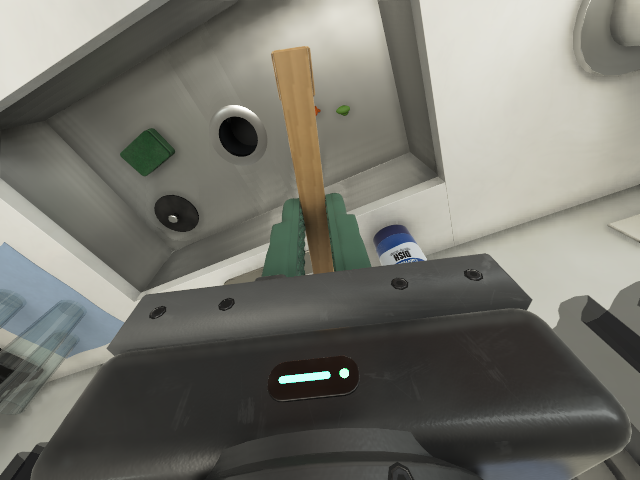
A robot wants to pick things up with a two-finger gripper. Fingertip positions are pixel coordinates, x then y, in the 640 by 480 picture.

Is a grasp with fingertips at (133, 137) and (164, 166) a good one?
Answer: Yes

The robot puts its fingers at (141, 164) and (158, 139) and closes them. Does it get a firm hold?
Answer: No

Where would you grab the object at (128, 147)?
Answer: [[132, 134], [166, 167]]

